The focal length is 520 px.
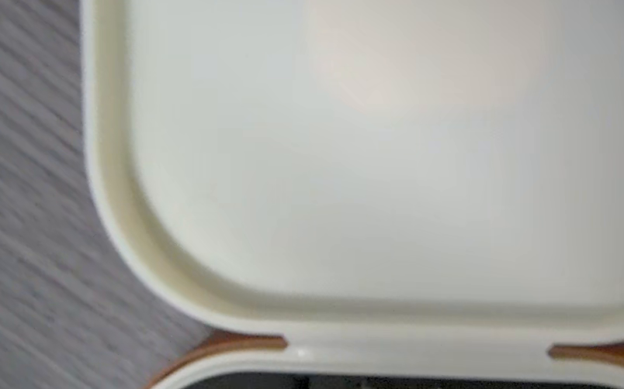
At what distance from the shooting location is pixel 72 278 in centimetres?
11.4

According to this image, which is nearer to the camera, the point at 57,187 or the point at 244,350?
the point at 244,350

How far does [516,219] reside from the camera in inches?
3.31

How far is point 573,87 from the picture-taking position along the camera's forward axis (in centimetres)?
8.1

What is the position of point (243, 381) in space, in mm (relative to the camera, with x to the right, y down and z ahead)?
(-11, 31, 96)

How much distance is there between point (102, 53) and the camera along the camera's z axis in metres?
0.105

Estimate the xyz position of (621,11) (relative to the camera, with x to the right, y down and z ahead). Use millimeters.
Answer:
(50, -28, 77)

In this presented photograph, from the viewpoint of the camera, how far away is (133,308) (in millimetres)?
111

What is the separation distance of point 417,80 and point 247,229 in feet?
0.126

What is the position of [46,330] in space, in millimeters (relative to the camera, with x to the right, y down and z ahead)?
(-49, 25, 118)

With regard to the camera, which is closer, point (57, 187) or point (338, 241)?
point (338, 241)

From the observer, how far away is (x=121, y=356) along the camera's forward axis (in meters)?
0.114

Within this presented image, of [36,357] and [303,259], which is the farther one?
[36,357]

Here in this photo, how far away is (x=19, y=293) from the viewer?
0.118 meters

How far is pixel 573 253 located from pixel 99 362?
9.3 centimetres

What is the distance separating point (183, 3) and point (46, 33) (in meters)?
0.026

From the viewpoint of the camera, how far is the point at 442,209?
3.42 inches

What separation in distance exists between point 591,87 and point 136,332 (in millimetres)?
95

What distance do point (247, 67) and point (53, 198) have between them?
0.045 metres

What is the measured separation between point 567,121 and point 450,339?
0.040 meters

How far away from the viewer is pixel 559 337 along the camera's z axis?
0.259ft
